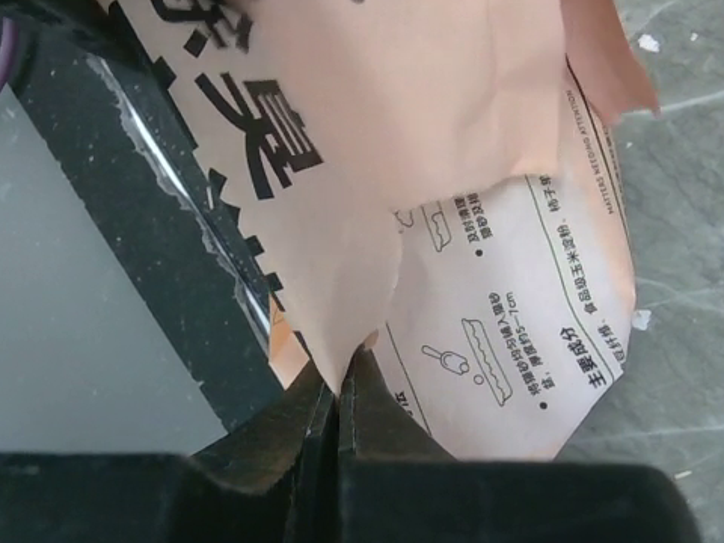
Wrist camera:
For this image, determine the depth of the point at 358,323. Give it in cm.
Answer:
11.3
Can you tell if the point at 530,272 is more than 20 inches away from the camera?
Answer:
No.
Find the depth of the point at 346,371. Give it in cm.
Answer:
11.5
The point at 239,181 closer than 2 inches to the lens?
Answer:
No.
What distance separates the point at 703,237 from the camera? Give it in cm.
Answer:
22.4
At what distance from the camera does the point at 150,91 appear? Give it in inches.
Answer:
11.6
